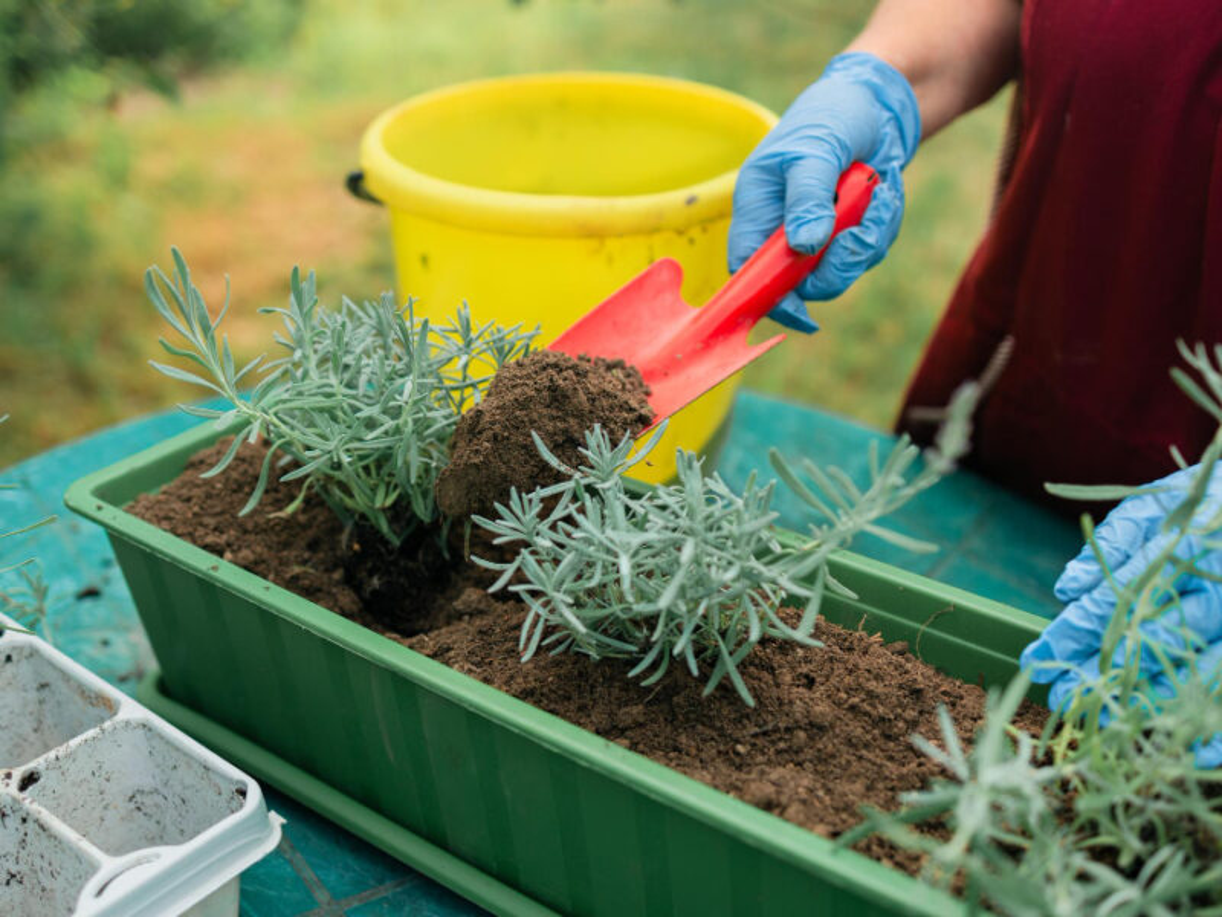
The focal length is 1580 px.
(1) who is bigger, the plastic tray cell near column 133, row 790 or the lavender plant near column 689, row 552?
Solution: The lavender plant, I'd say.
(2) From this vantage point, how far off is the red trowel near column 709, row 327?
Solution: Roughly 851 millimetres.
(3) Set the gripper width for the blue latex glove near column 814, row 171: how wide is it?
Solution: My estimate is 94 millimetres.
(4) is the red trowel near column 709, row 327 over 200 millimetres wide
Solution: no
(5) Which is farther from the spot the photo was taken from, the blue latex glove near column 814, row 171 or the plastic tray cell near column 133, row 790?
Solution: The blue latex glove is the more distant one.
